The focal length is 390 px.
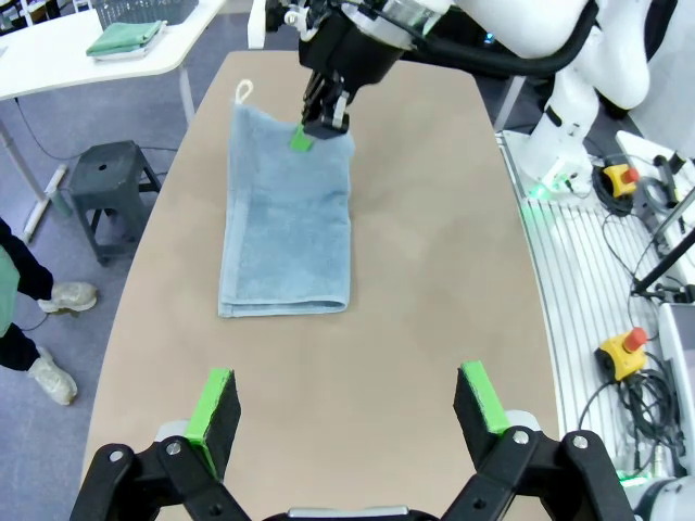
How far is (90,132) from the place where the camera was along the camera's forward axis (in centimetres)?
193.2

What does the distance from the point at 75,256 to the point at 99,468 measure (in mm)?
1834

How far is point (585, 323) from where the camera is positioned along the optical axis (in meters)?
0.686

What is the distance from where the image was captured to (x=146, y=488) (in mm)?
84

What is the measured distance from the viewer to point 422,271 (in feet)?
1.793

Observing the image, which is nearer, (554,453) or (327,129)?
(554,453)

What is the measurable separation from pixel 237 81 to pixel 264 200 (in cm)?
36.8

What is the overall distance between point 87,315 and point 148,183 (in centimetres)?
63.1

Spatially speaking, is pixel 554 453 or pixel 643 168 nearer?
pixel 554 453

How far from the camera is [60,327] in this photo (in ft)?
4.321

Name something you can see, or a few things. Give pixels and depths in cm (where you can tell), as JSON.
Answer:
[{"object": "folded green cloth", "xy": [127, 38], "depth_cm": 78.8}, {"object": "basket", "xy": [143, 10]}, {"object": "dark stool", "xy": [106, 179], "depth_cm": 120.3}, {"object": "white side table", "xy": [64, 65], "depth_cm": 81.9}, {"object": "towel", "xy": [287, 216], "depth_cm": 57.1}]

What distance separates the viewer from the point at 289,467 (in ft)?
1.299

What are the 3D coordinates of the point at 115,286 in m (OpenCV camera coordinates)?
(-0.959, 0.076, 1.447)

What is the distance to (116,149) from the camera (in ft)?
4.217

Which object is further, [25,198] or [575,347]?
[25,198]

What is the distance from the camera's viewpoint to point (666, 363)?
2.069 feet

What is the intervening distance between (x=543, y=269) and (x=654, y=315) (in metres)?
0.327

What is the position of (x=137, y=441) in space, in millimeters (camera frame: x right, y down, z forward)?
(-247, 205, 389)
